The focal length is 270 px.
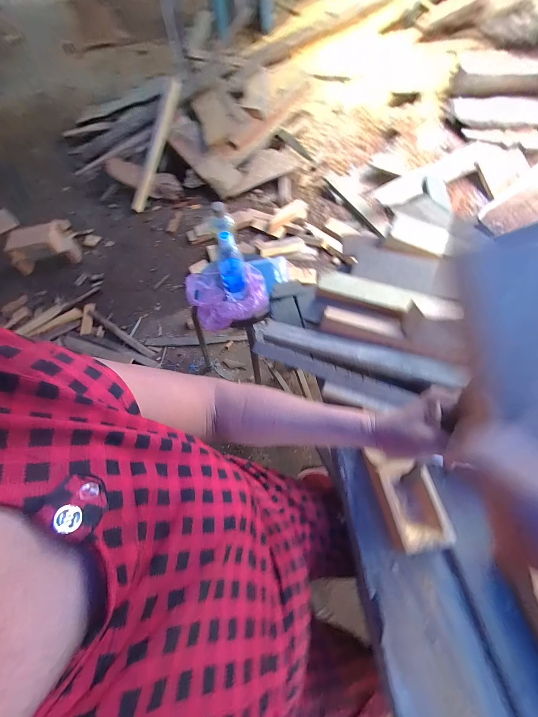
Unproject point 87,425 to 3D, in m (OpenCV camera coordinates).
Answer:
(-0.115, 0.043, 0.165)

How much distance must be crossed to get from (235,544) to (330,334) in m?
0.35

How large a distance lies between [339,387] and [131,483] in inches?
13.41

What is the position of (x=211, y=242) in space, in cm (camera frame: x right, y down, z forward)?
(-34.3, -67.5, 157.4)

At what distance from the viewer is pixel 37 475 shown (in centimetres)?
14.0

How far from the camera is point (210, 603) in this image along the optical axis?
0.572 ft

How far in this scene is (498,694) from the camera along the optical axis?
0.30 meters

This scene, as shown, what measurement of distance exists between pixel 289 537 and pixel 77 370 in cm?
31.9

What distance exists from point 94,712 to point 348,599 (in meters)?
1.00

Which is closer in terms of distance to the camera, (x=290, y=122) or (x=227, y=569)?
(x=227, y=569)

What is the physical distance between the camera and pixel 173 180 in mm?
1786

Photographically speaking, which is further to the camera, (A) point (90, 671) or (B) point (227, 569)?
(B) point (227, 569)

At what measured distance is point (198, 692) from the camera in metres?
0.15

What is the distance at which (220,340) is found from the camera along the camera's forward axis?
1310mm

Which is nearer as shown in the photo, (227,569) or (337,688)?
(227,569)

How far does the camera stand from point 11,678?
4.11 inches

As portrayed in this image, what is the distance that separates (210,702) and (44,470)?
16.8cm

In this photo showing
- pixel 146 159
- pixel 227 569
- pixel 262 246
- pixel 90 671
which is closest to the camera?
pixel 90 671

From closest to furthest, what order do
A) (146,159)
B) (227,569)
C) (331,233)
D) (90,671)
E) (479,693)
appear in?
(90,671) → (227,569) → (479,693) → (331,233) → (146,159)

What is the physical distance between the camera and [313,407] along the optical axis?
0.32m

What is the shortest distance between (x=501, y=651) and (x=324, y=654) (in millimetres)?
238

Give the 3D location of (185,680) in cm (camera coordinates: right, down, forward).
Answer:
(-4.8, 18.4, 14.7)

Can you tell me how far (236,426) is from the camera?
0.32 metres
